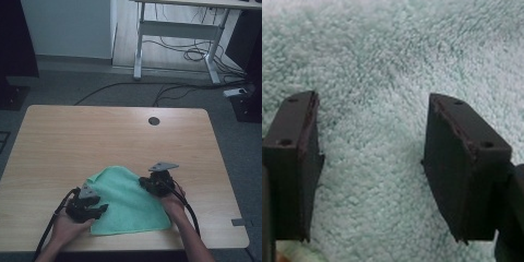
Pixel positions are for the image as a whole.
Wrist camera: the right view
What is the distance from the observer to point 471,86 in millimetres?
124

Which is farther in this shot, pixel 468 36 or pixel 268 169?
pixel 468 36

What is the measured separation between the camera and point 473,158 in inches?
2.93

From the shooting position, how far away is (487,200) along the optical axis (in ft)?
0.254

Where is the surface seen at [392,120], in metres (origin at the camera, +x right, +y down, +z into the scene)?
(-0.001, -0.003, 0.106)

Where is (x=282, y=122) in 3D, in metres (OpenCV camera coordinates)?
(-0.026, -0.002, 0.079)

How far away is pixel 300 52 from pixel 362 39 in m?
0.022

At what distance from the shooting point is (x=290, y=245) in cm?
8.5

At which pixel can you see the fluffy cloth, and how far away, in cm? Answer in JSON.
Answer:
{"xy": [456, 56], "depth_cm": 12.7}

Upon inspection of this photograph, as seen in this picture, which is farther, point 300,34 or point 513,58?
point 513,58

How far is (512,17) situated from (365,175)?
0.321 ft

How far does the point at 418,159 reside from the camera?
10.4 centimetres

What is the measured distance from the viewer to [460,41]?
13.1 centimetres

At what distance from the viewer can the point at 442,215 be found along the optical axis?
0.098m

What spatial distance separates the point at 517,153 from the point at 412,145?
0.037 meters

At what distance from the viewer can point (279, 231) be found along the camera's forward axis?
0.239 feet

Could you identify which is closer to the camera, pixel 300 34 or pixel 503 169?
pixel 503 169

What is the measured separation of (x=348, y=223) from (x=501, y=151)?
0.142 feet
